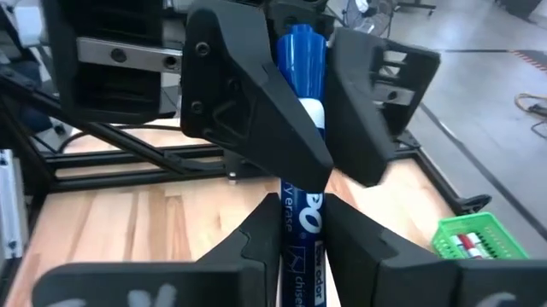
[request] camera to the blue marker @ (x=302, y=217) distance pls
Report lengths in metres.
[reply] Maybe 0.087 m.
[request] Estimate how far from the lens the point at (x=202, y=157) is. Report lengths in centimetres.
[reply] About 54.5 cm from the camera.
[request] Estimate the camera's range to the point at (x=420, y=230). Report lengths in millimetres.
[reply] Roughly 501 mm from the viewpoint.
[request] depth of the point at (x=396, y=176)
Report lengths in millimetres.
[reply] Looks like 589 mm.
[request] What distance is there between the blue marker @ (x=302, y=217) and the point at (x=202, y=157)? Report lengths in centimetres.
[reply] About 48.3 cm apart.
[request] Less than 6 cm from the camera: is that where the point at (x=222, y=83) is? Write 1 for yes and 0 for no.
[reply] 0
